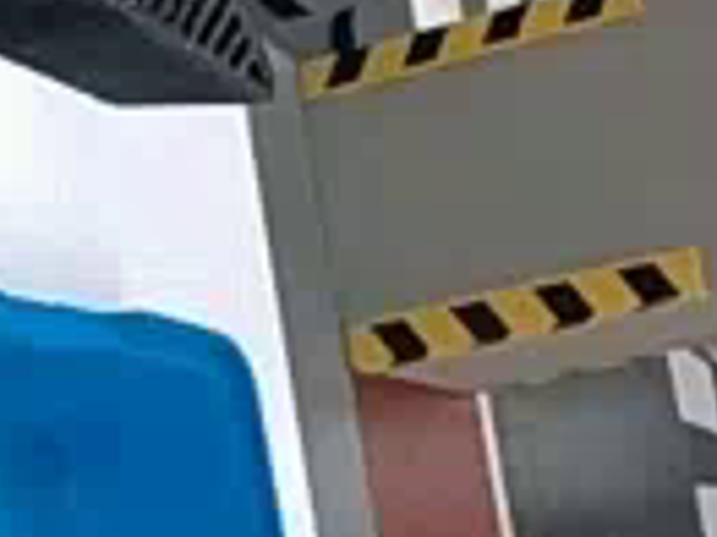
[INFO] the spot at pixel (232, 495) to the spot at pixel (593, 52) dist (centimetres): 223.2
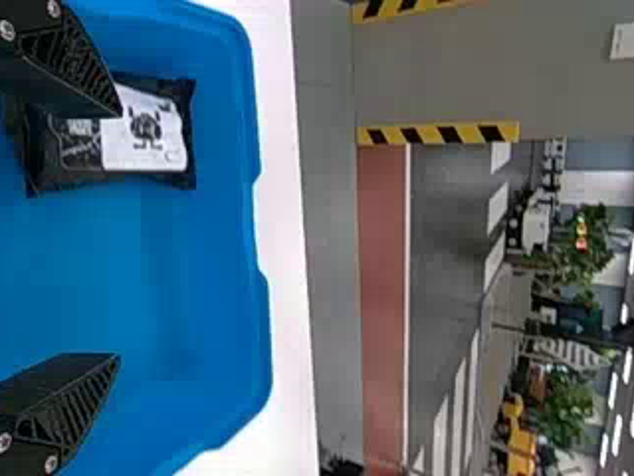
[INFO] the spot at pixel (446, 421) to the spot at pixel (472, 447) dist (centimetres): 221.3
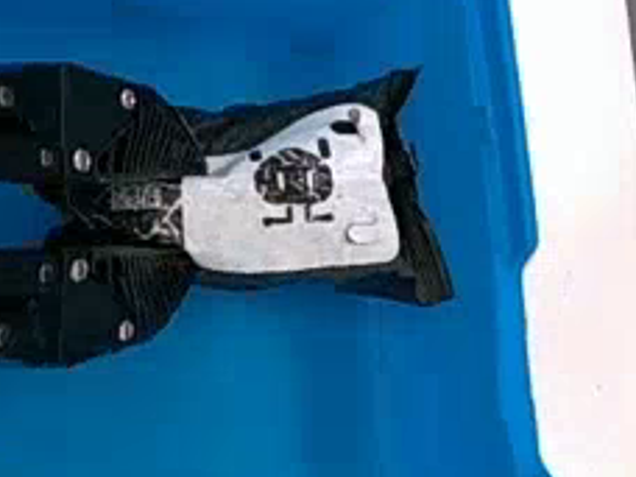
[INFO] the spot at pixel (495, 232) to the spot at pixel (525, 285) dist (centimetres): 11.3
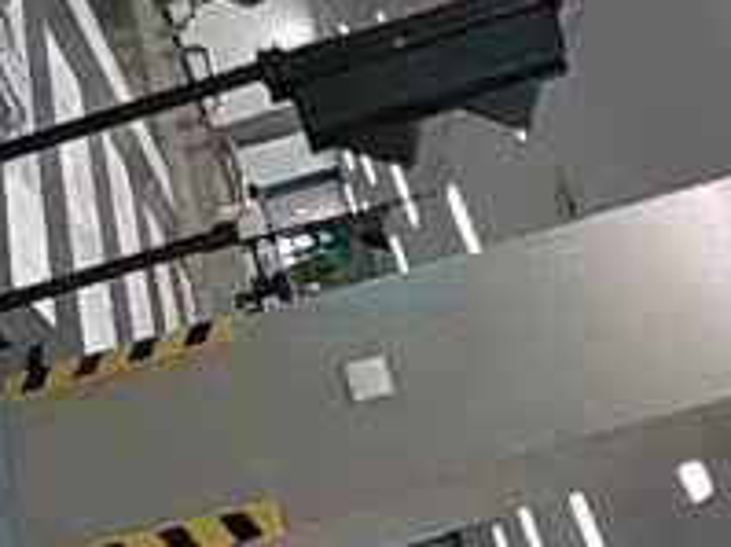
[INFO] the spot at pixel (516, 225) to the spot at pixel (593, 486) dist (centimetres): 332.4
